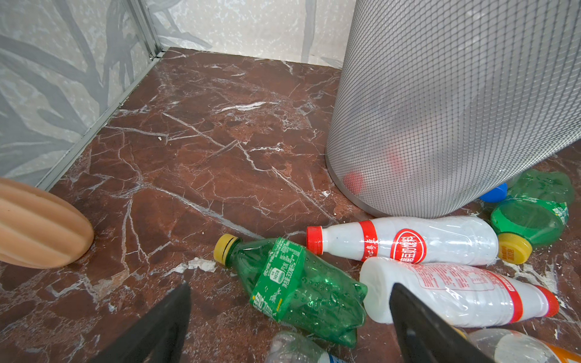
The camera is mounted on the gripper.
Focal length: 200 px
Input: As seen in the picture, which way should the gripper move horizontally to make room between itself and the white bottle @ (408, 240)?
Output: left
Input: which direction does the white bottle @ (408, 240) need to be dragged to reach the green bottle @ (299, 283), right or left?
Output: left
